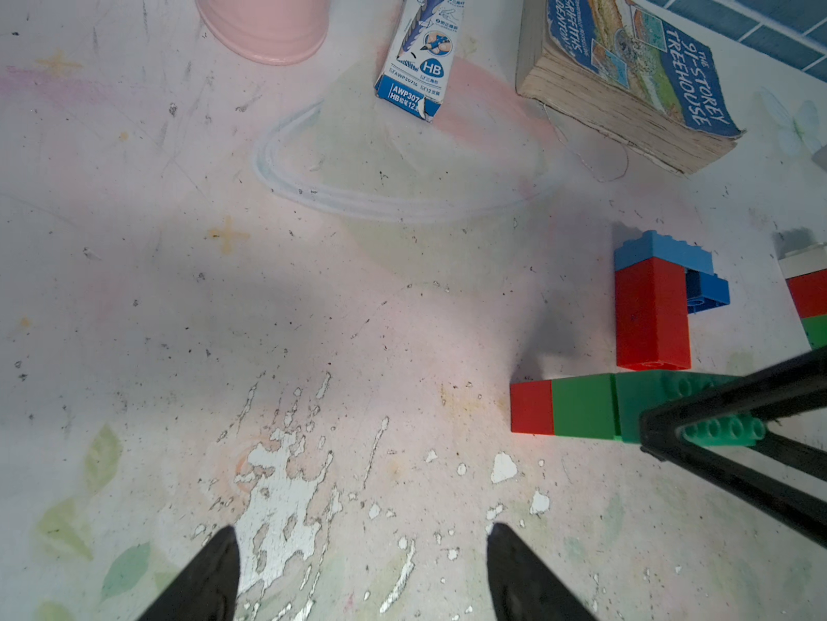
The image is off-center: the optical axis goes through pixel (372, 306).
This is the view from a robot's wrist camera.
The book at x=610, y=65's position minus the fingertip position, in camera axes x right, y down, z forward, units of cm: what is it? (20.5, -25.7, 19.4)
